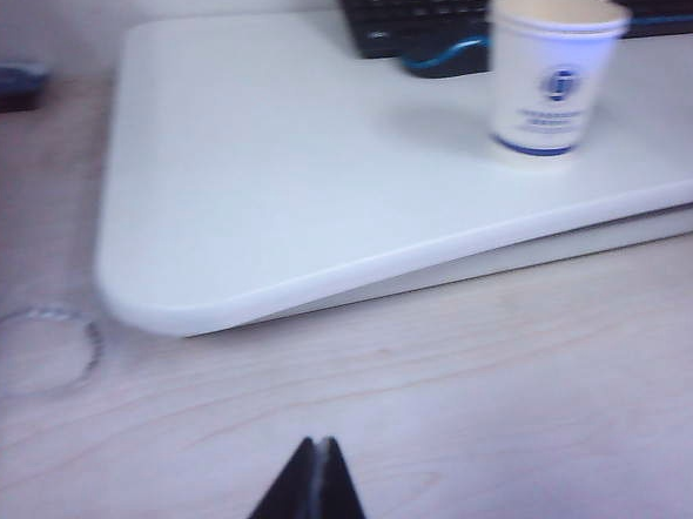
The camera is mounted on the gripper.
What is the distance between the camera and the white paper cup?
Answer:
Approximately 10.7 inches
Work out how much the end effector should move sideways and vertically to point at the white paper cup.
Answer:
Right 3.9 inches, up 1.6 inches
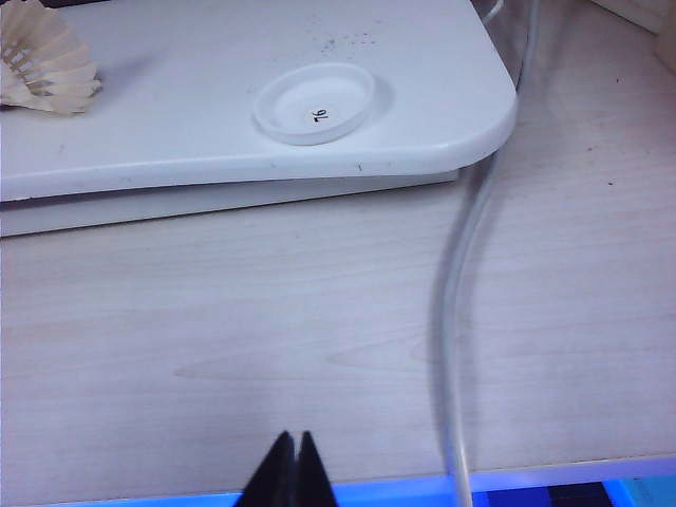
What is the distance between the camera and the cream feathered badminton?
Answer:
Approximately 11.4 inches
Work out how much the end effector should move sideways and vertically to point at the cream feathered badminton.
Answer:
Left 6.9 inches, up 0.9 inches
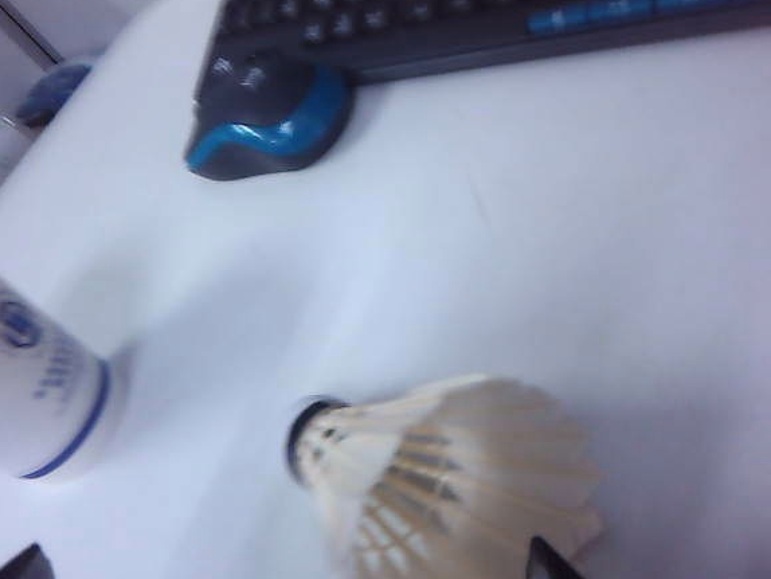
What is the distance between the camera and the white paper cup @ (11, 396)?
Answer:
Approximately 8.3 inches
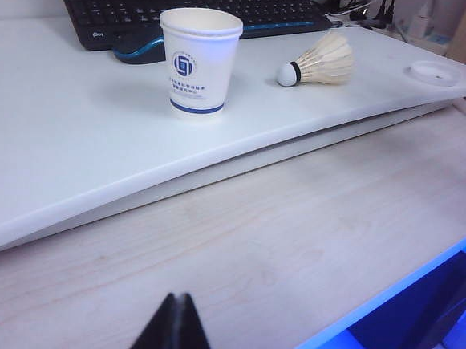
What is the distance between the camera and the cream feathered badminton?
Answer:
Approximately 17.0 inches
